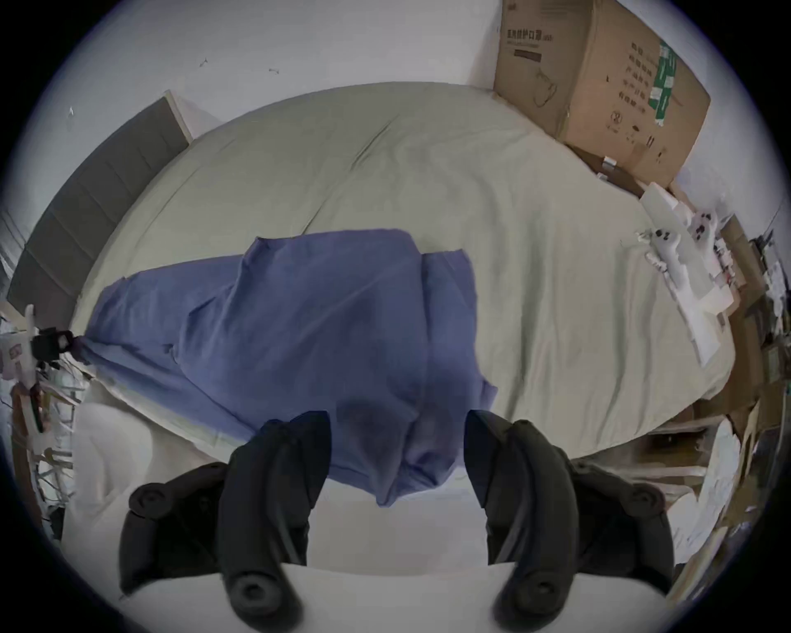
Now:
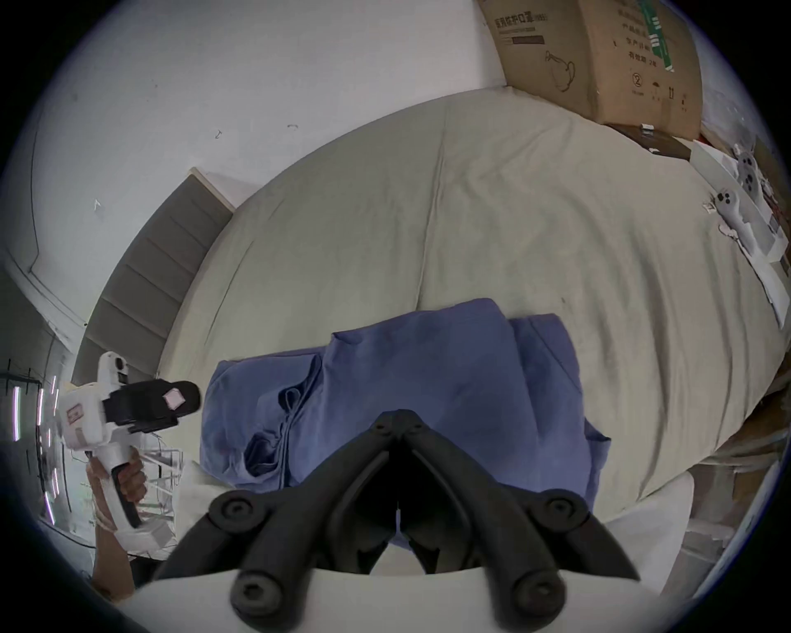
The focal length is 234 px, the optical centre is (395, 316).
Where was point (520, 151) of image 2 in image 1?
[459, 137]
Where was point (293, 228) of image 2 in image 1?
[233, 163]
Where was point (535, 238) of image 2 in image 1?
[429, 202]
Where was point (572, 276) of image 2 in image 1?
[451, 236]
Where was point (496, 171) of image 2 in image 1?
[425, 147]
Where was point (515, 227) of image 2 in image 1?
[415, 190]
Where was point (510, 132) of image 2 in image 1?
[461, 122]
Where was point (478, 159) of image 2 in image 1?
[416, 135]
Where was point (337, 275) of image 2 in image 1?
[251, 205]
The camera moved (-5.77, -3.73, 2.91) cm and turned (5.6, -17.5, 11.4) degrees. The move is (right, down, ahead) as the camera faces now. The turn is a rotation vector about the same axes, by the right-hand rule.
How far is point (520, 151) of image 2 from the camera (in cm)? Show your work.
Same point in image 1: (459, 137)
Lens distortion: too large to triangulate
Estimated depth ≈ 28.6 cm
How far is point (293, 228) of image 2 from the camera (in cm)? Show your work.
Same point in image 1: (233, 163)
Lens distortion: too large to triangulate
Estimated depth ≈ 44.4 cm
